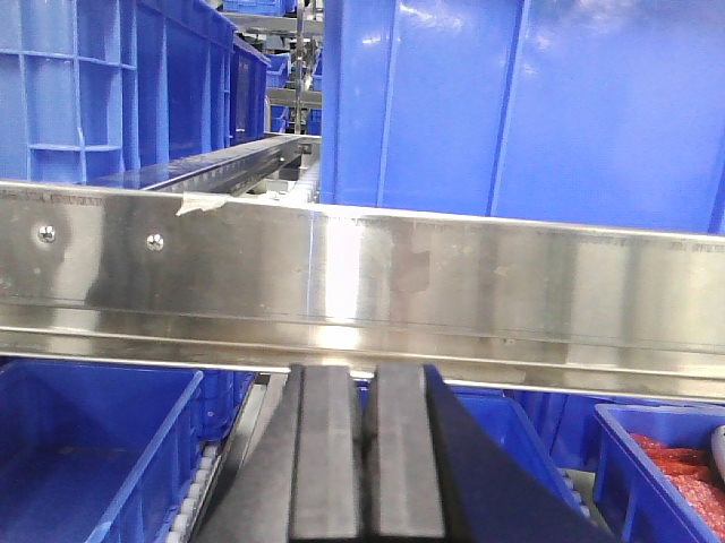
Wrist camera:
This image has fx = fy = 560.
**Question:** Measured from the camera, is the spot at (84, 337) farther than the spot at (468, 446)?
**Answer:** yes

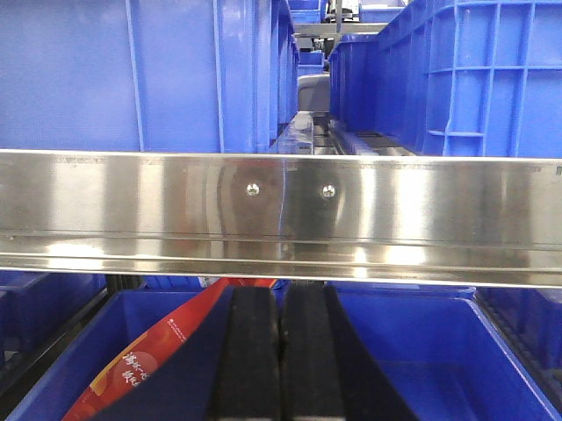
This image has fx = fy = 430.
**Question:** Measured from the camera, is the spot at (550, 210) farther than the spot at (347, 386)?
**Answer:** yes

